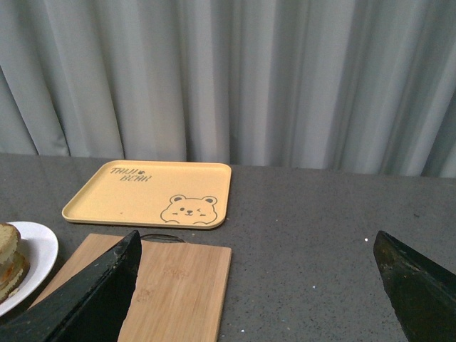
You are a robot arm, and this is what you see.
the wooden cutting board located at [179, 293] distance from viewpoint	37.1 cm
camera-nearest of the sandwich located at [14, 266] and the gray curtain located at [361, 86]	the sandwich
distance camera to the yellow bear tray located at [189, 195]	59.8 cm
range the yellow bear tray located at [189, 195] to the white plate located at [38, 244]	27.5 cm
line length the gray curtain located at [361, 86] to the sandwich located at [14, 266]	72.1 cm
